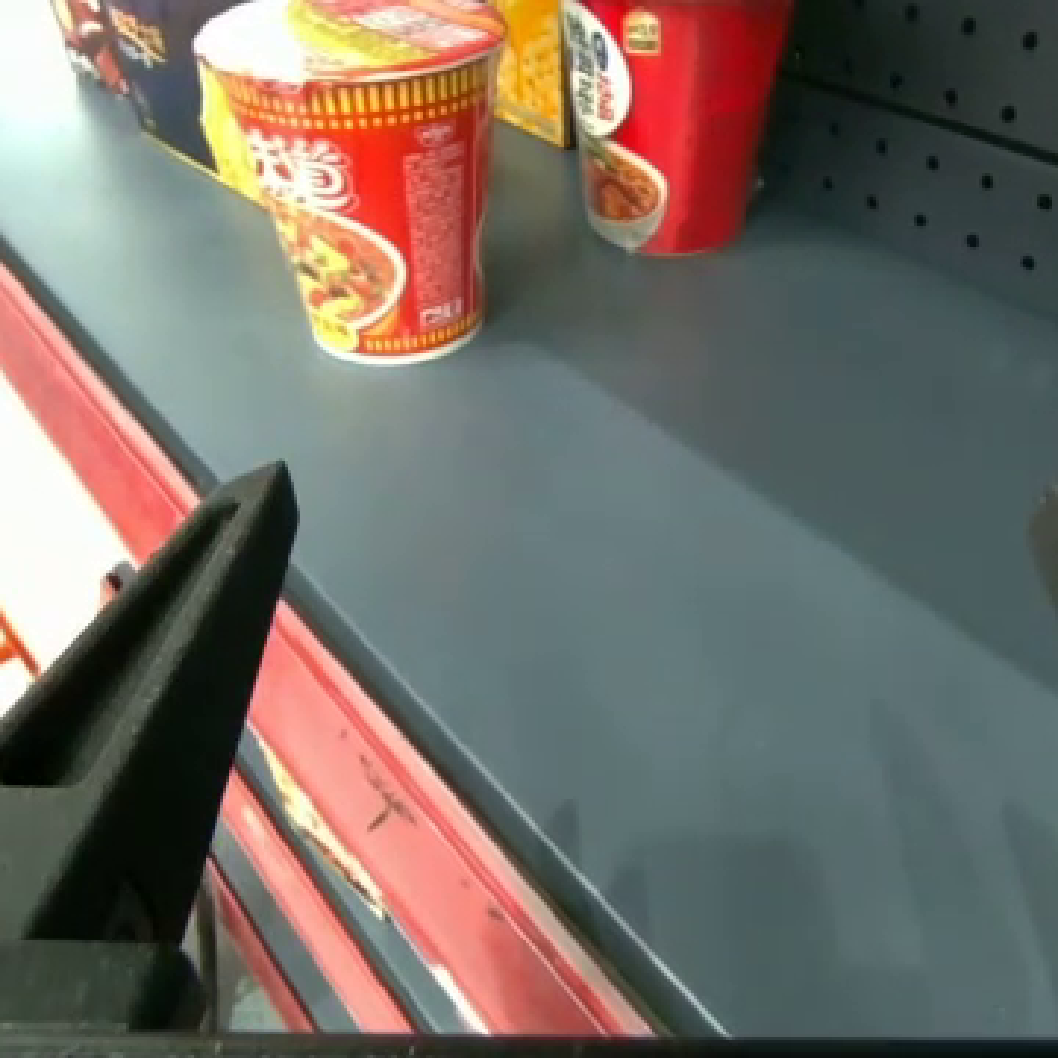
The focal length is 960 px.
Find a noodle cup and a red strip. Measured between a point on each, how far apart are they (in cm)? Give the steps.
Noodle cup: pixel (674, 60), depth ≈ 36.7 cm
Red strip: pixel (483, 927), depth ≈ 23.1 cm
Difference in the image plane ≈ 28.0 cm
Depth difference = 36.7 − 23.1 = 13.6 cm
Straight-line distance = √(difference in the image plane² + depth difference²) = √(28.0² + 13.6²) = 31.1 cm
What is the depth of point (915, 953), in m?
0.206
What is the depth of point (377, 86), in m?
0.291
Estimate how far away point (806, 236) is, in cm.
43.3
